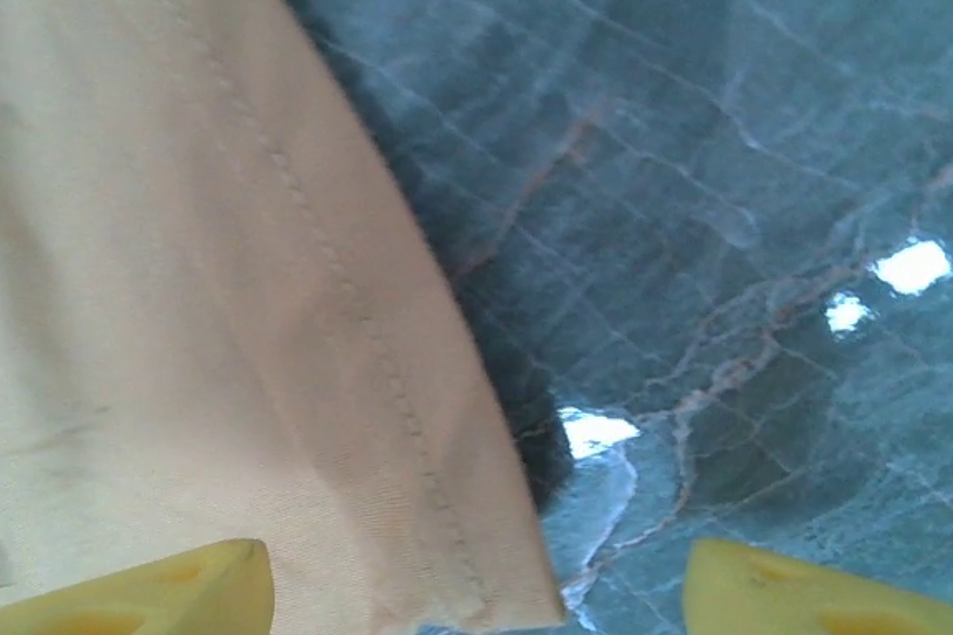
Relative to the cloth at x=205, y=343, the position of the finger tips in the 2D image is lower.
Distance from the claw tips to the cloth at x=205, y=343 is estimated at 2 inches.
